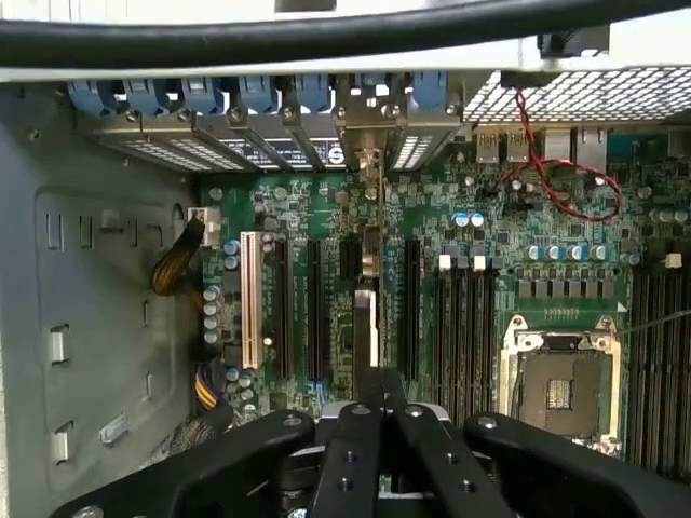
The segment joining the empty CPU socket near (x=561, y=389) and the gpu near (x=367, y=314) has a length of 156 millimeters.
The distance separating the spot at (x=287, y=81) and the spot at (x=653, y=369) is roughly 280 millimeters.
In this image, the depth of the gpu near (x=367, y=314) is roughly 200 millimeters.
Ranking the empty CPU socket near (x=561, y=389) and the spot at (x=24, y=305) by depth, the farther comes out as the empty CPU socket near (x=561, y=389).
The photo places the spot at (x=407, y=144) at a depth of 187 millimeters.
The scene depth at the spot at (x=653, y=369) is 268 millimeters.
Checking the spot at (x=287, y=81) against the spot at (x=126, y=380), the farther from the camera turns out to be the spot at (x=126, y=380).
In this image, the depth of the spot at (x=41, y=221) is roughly 149 millimeters.
